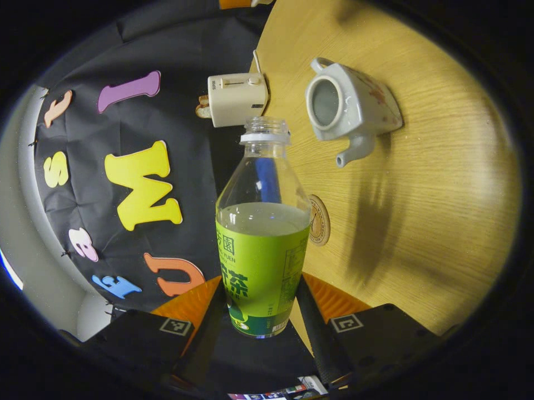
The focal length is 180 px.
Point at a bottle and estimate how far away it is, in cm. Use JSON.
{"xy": [262, 203], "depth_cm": 9.1}
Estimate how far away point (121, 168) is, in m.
0.502
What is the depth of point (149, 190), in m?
0.546
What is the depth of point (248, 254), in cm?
8.9
